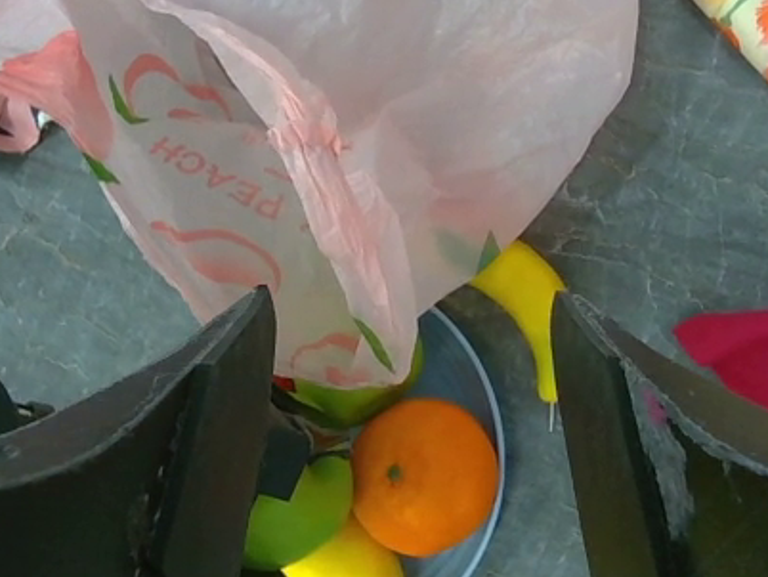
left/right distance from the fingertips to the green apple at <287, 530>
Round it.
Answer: 0.06 m left
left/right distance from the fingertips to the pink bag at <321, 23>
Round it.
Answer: 0.05 m left
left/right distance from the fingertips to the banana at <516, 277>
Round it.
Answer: 0.05 m right
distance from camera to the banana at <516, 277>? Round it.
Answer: 0.39 m
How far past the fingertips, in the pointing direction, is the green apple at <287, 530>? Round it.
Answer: 0.02 m
